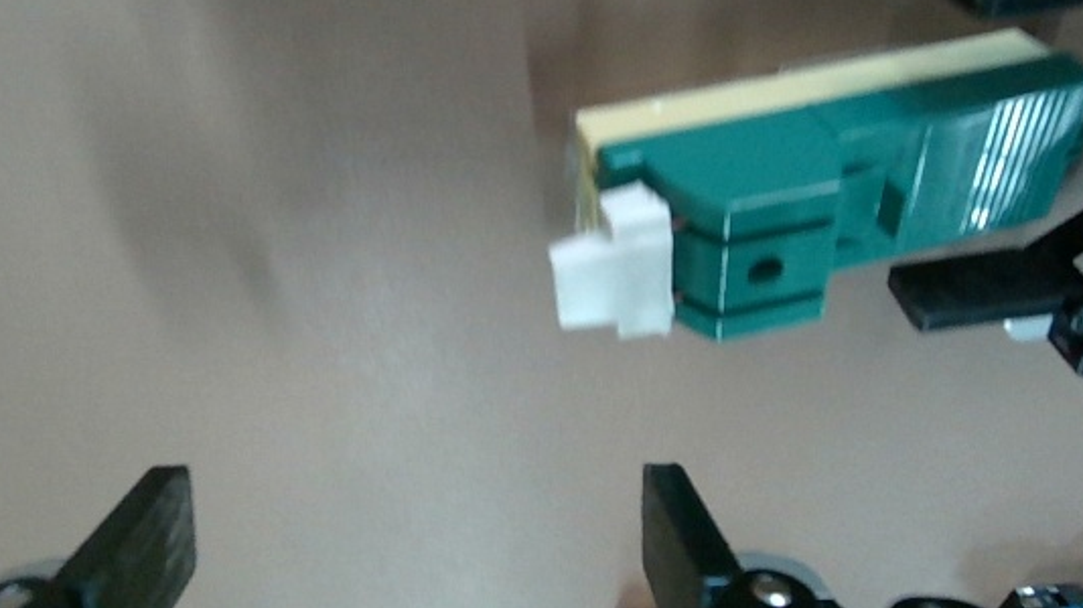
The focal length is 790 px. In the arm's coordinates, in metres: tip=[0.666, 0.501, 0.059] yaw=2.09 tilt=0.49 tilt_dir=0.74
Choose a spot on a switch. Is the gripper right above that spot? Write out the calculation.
Switch: at (830, 193)
Where the gripper would land: (399, 282)
Offset right in the picture ≈ 0.092 m
Offset up in the picture ≈ 0.050 m
Picture right, in the arm's axes = (cos(yaw), sin(yaw)) = (cos(2.09), sin(2.09)) = (-0.496, 0.868)
Picture up, in the arm's axes = (-sin(yaw), cos(yaw)) = (-0.868, -0.496)
Move = offset right × picture right + offset up × picture up = 0.092 × (-0.496, 0.868) + 0.050 × (-0.868, -0.496) = (-0.089, 0.055) m
New position = tip + move = (0.666, 0.501) + (-0.089, 0.055) = (0.577, 0.556) m
Length of the move = √((-0.089)² + 0.055²) = 0.105 m
Lined up (within 0.02 m)? 0.105 ≥ 0.02, so no
